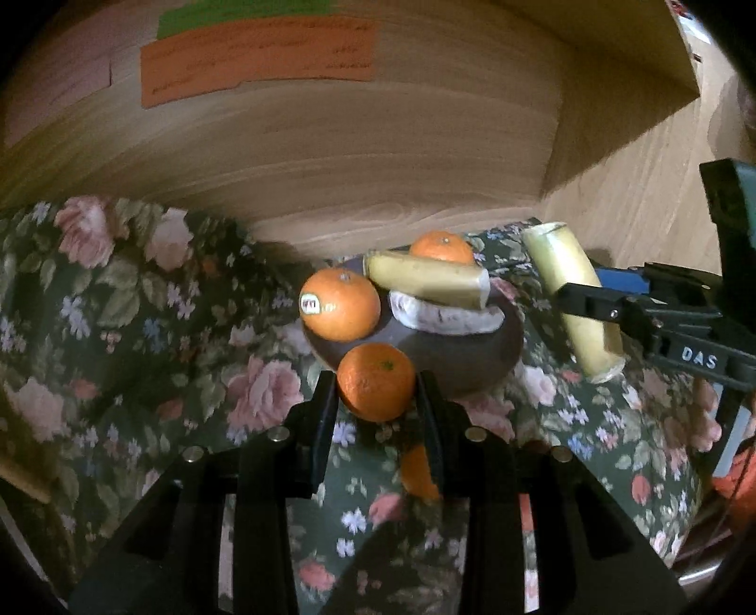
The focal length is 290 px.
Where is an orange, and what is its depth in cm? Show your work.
Pixel: (339, 304)
Opposite edges: (299, 305), (380, 305)
Apparent span = 380 - 299 = 81 px
True span ~ 6.0 cm
Depth = focal length * true span / apparent span = 290 * 6.0 / 81 = 21.5 cm
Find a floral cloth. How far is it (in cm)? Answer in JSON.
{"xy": [150, 336], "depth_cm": 15.4}
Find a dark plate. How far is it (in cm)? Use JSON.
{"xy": [466, 364], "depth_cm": 22.5}
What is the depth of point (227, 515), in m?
0.13
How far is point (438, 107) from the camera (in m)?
0.26
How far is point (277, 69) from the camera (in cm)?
17.2
